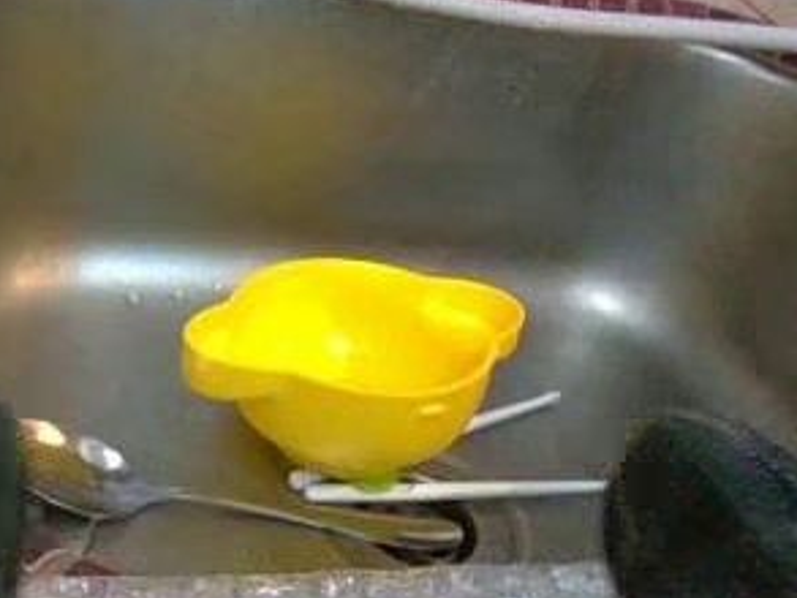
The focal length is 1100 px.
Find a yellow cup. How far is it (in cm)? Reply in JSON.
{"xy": [349, 352], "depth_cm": 44.8}
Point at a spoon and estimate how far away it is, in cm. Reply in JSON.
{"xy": [180, 496], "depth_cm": 40.6}
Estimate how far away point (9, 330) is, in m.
0.43
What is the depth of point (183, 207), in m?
0.48
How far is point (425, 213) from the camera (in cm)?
51.1
